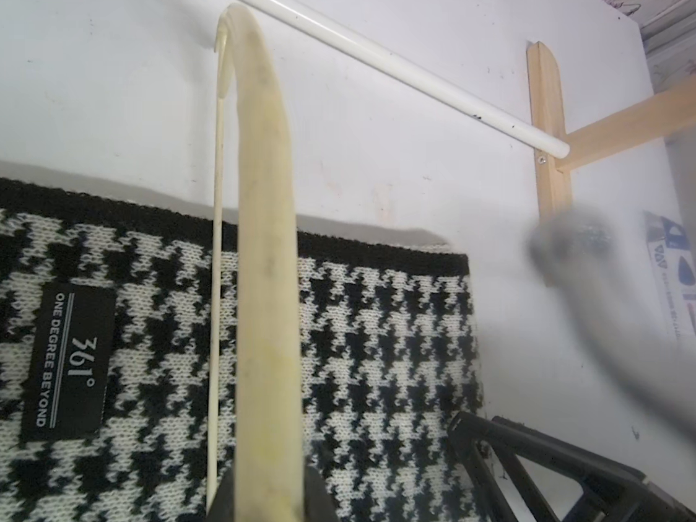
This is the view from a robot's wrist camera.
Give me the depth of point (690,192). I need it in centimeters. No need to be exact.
Around 64 cm
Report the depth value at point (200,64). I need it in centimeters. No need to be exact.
Around 23 cm
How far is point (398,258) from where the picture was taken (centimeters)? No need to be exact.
Around 26 cm
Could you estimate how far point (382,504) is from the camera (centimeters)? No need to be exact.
Around 22 cm
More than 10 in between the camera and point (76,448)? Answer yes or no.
No
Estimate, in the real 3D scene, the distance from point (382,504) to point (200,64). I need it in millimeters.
Around 250 mm
